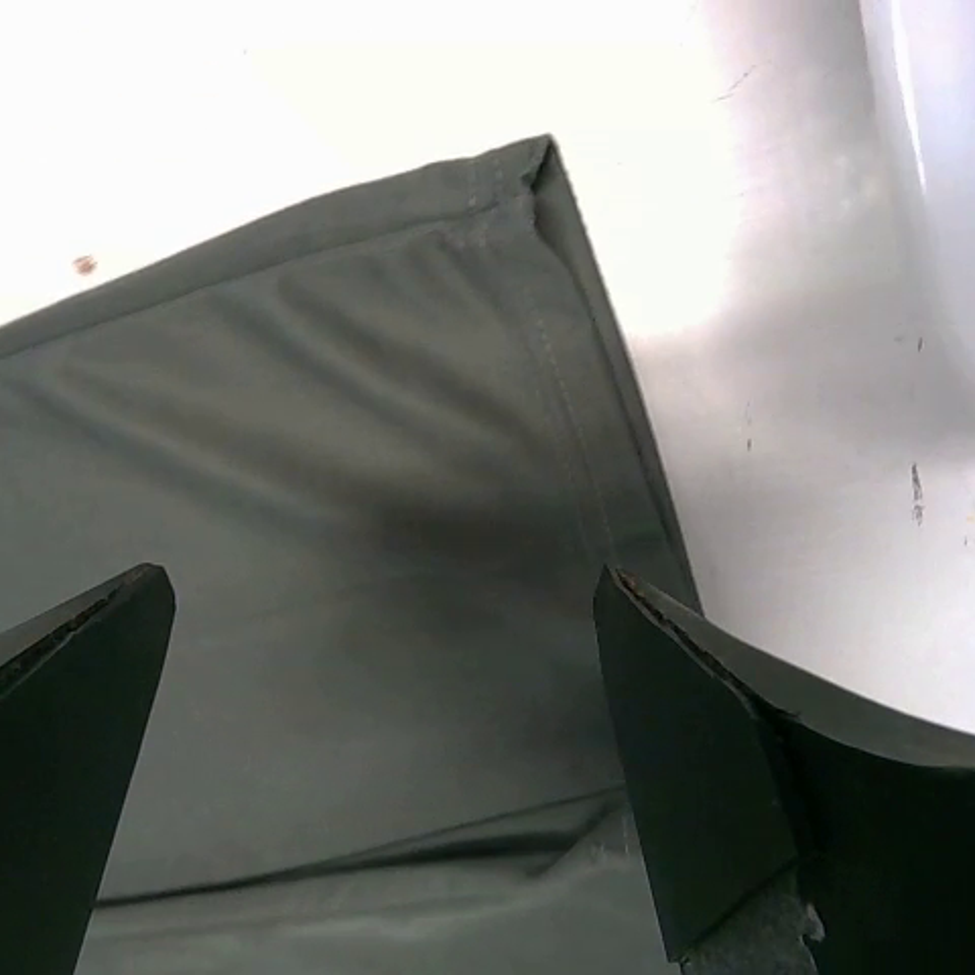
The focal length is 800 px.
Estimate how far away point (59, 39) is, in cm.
21.2
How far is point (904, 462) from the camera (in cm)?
19.4
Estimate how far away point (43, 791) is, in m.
0.10
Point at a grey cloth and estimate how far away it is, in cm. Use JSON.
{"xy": [358, 415], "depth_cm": 21.9}
